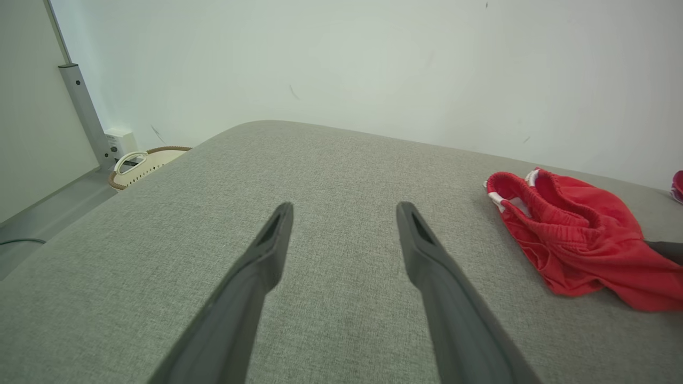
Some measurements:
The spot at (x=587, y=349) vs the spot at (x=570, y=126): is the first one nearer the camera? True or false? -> True
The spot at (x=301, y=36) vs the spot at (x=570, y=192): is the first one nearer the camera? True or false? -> False
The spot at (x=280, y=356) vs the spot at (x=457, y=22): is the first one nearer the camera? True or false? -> True
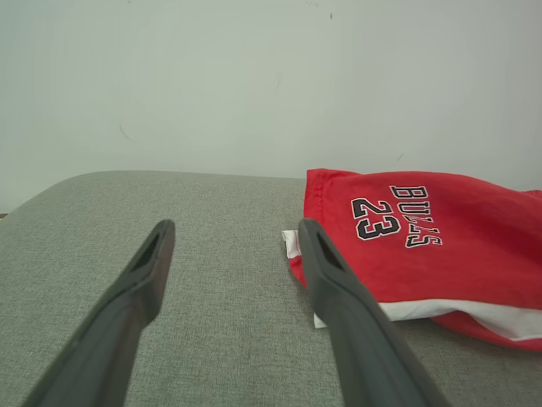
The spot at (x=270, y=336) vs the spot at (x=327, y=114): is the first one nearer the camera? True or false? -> True
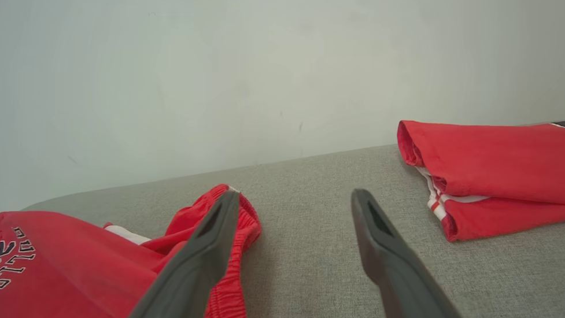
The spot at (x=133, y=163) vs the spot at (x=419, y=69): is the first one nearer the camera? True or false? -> False
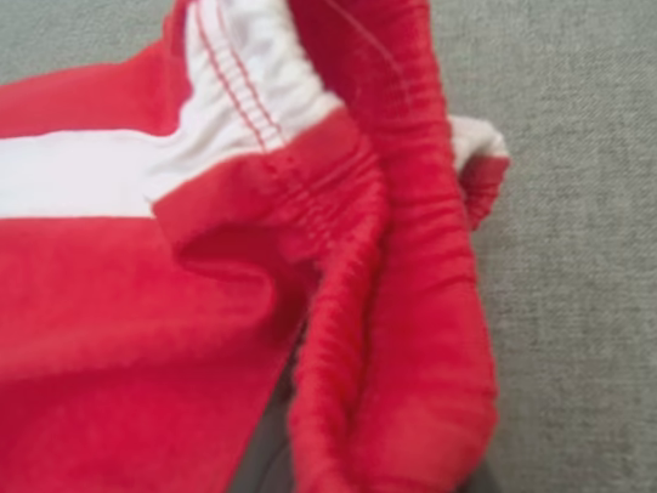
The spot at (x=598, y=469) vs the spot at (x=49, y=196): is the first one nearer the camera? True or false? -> True
